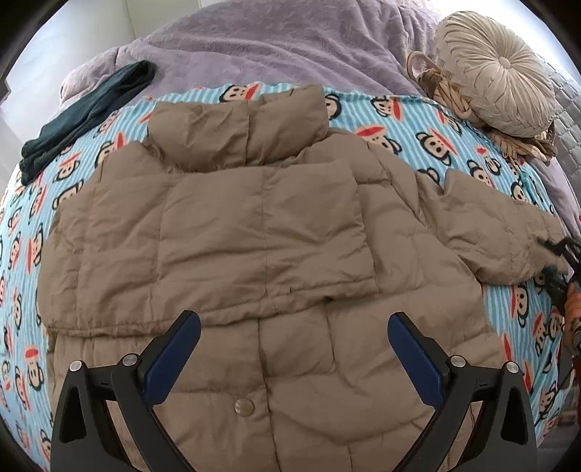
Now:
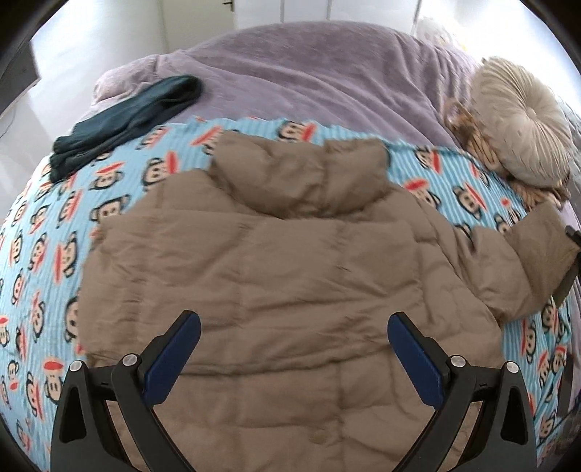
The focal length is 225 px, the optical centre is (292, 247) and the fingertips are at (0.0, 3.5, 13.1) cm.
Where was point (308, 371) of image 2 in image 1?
[223, 328]
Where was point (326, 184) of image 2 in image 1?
[252, 133]
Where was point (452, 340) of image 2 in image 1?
[412, 295]
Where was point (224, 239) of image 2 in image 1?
[147, 199]
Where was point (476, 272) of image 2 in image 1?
[443, 216]
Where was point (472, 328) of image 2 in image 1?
[440, 280]
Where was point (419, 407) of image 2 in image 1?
[370, 380]
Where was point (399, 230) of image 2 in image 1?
[336, 169]
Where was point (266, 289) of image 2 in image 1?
[181, 242]
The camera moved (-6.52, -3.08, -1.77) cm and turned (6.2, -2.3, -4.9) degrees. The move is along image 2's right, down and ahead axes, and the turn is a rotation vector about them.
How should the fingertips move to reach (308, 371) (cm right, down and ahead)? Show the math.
In image 1: (223, 328)
Lens distortion: too large to triangulate
Estimated depth ~ 17.2 cm
Right of the camera ~ 1.4 cm
Down from the camera ~ 10.6 cm
Offset = (right, down, depth) - fingertips = (1.4, 10.6, 17.2) - (0.0, 3.5, 13.1) = (1.4, 7.1, 4.1) cm
Between the fingers? no
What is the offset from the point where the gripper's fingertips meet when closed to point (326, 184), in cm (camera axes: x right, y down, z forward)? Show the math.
In image 1: (252, 133)
Lens distortion: too large to triangulate
Estimated depth ~ 25.5 cm
Right of the camera ~ 4.1 cm
Down from the camera ~ -7.4 cm
Offset = (right, down, depth) - fingertips = (4.1, -7.4, 25.5) - (0.0, 3.5, 13.1) = (4.1, -10.9, 12.4) cm
Between the fingers? no
